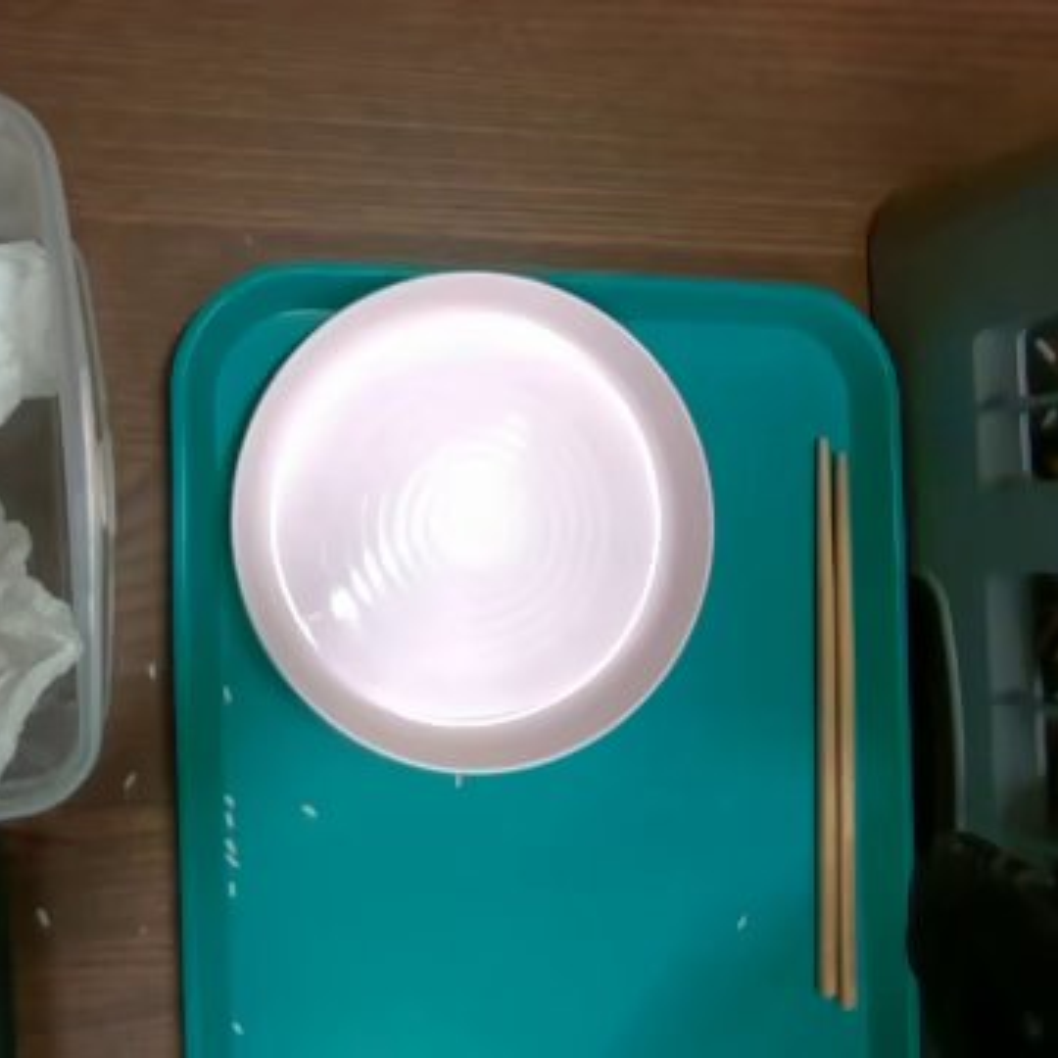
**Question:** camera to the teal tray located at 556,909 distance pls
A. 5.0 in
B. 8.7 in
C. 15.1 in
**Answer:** C. 15.1 in

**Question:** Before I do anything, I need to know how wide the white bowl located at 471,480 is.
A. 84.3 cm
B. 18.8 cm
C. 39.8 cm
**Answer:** B. 18.8 cm

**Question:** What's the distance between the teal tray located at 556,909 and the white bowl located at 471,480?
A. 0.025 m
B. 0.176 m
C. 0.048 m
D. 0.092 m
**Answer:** B. 0.176 m

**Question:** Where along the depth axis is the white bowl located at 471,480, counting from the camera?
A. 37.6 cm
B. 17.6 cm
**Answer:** A. 37.6 cm

